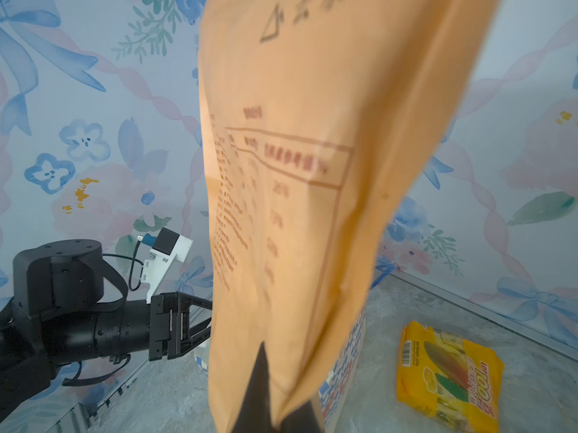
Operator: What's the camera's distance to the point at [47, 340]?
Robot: Somewhere near 23.9 centimetres.
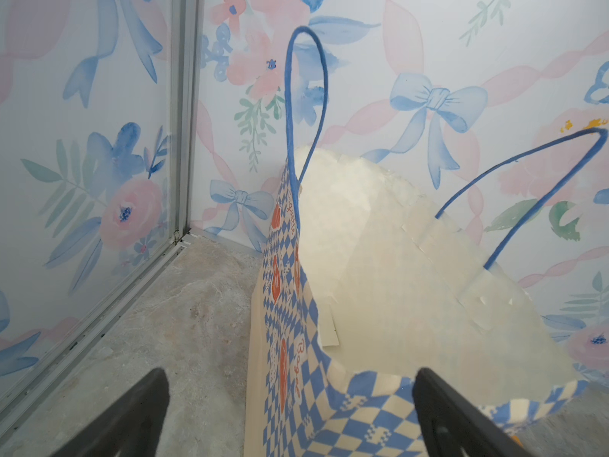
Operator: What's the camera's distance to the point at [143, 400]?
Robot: Somewhere near 7.6 centimetres.
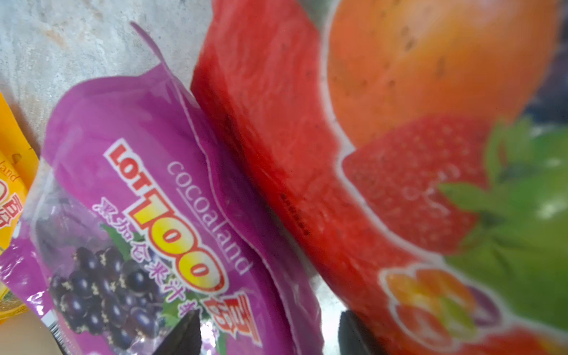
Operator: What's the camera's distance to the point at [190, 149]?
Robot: Somewhere near 8.3 centimetres.
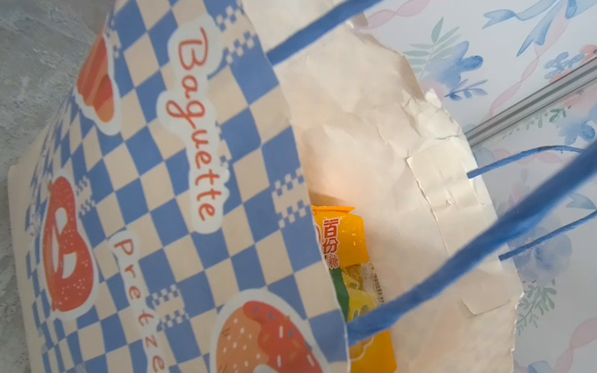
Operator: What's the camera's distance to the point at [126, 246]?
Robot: Somewhere near 15.1 centimetres.
